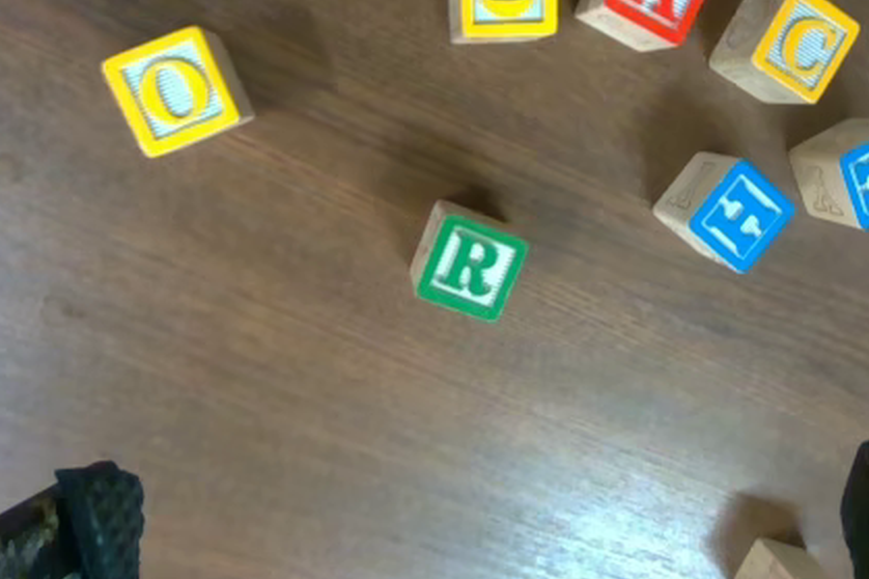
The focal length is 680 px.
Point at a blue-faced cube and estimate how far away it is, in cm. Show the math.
Position in the image: (726, 212)
Edges: (682, 174), (768, 243)
Apparent size = √((768 − 682)² + (243 − 174)²) = 110 px
Physical size ≈ 3.9 cm
Distance from the camera = focal length × physical size / apparent size = 680 × 3.9 / 110 = 24.1 cm
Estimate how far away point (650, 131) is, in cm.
25.5
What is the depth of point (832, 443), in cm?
30.0
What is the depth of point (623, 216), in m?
0.261
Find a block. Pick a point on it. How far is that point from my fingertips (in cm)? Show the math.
Where the fingertips would meet: at (464, 497), depth ≈ 9.5 cm
Block: at (173, 79), depth ≈ 19.8 cm
Ahead = object depth − fingertip depth = 19.8 − 9.5 = 10.3 cm
Right of the fingertips ≈ -8.7 cm
Down from the fingertips ≈ -8.6 cm
Total distance = √(ahead² + right² + down²) = √(10.3² + (-8.7)² + (-8.6)²) = 16.0 cm
